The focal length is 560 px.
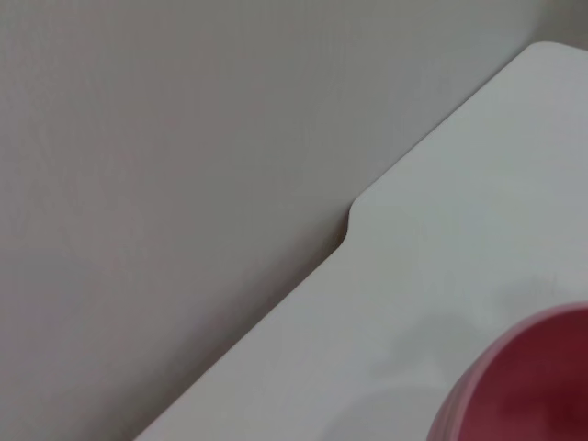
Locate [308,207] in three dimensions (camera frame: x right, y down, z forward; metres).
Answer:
(0.016, -0.012, 0.436)

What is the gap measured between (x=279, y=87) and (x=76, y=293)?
0.166 m

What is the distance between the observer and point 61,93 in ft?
0.764

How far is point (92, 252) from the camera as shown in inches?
11.22

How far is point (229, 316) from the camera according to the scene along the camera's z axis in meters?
0.416

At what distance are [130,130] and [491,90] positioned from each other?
457 millimetres

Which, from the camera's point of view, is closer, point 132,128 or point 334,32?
point 132,128

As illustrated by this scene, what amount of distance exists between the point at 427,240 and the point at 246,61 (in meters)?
0.220

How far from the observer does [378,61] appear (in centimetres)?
42.0

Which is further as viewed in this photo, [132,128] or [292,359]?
[292,359]

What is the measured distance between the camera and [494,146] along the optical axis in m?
0.534

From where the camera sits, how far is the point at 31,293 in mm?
267

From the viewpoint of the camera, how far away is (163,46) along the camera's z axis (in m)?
0.262

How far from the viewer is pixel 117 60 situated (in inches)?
9.71

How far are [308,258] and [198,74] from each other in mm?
224

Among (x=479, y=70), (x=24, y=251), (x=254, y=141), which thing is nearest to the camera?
(x=24, y=251)

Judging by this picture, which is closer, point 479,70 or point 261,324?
point 261,324

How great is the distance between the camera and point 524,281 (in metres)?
0.413

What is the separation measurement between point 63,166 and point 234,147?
110 mm

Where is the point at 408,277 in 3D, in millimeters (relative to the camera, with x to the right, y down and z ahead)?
(91, 42, 423)

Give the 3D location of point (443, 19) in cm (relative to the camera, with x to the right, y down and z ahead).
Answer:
(13.0, -17.0, 47.2)

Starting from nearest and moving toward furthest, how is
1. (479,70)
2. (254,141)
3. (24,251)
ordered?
(24,251), (254,141), (479,70)

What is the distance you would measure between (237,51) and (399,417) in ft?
0.768
